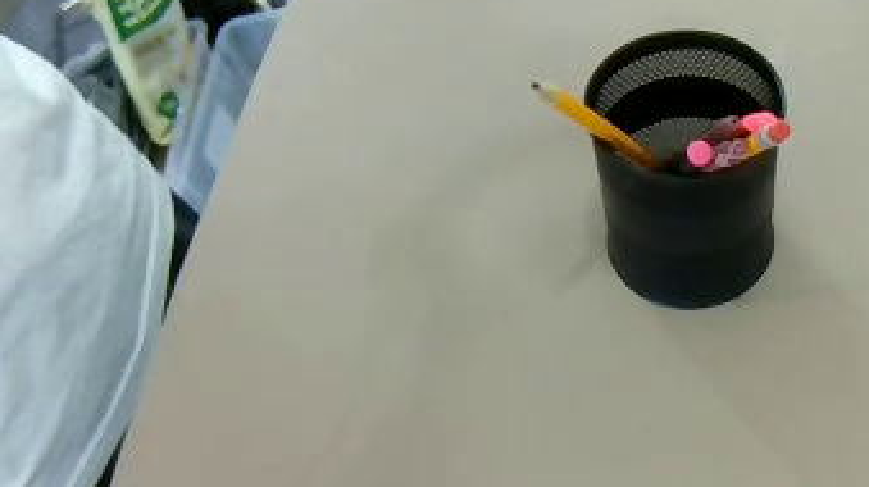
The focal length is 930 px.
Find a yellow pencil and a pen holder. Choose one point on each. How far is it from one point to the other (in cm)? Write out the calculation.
Yellow pencil: at (621, 147), depth: about 35.9 cm
Pen holder: at (690, 237), depth: about 38.7 cm
Difference across the image: about 4.6 cm
Depth difference = 38.7 - 35.9 = 2.8 cm
Total distance = sqrt(difference across the image^2 + depth difference^2) = sqrt(4.6^2 + 2.8^2) = 5.4 cm
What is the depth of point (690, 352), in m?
0.422
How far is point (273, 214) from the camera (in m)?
0.508
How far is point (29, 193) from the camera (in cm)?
49.9
